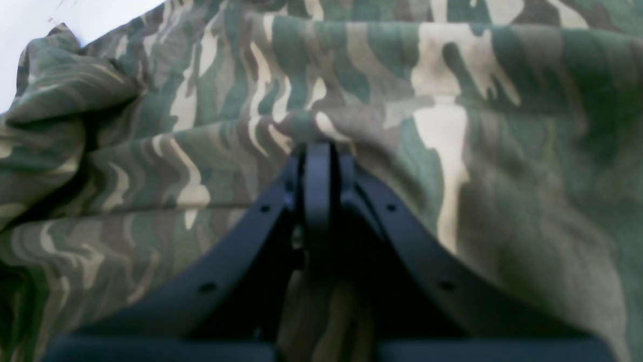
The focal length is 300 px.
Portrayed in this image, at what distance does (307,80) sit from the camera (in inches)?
5.46

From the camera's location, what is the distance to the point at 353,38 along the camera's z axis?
4.96 inches

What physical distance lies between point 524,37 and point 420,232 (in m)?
0.081

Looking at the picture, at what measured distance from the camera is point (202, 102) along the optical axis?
16.3 cm

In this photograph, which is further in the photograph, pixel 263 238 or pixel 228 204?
pixel 228 204

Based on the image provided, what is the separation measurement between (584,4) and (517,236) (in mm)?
87

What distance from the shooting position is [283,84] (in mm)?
144

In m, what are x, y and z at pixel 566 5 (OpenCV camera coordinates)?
(0.089, -0.063, 0.103)

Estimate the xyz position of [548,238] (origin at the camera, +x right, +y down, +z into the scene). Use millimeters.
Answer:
(70, 17, 88)

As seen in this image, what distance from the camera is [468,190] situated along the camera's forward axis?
9.9 centimetres

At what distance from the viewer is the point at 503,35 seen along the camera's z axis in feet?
0.336

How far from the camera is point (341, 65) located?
13.0cm

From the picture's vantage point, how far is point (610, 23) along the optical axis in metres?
0.096

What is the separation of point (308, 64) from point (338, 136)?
0.048 metres

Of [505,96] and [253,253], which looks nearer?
[253,253]

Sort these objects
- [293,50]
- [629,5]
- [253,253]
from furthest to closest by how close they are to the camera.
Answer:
[293,50] > [629,5] > [253,253]

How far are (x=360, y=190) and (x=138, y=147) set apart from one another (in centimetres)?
11.4

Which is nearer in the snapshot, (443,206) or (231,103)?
(443,206)

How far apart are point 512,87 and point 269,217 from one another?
0.313ft

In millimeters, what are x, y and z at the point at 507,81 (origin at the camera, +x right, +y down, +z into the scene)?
(66, -36, 104)

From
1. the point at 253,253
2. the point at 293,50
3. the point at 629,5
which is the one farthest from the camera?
the point at 293,50

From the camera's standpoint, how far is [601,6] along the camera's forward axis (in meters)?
0.099

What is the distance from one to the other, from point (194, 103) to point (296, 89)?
0.207ft
